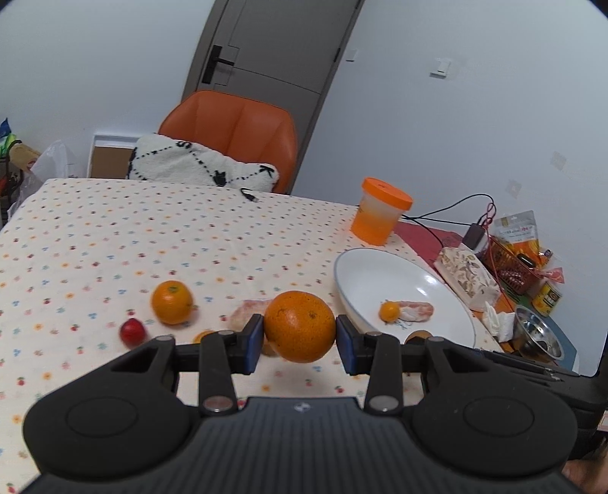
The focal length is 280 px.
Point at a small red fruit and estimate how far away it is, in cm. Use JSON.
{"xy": [132, 331], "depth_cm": 18.1}
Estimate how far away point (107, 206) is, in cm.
33.1
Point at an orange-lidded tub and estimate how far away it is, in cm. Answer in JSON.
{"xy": [383, 205], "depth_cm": 48.3}
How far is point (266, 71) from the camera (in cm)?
141.5
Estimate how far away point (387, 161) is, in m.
1.254
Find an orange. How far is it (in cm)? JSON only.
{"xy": [298, 321], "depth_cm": 14.0}
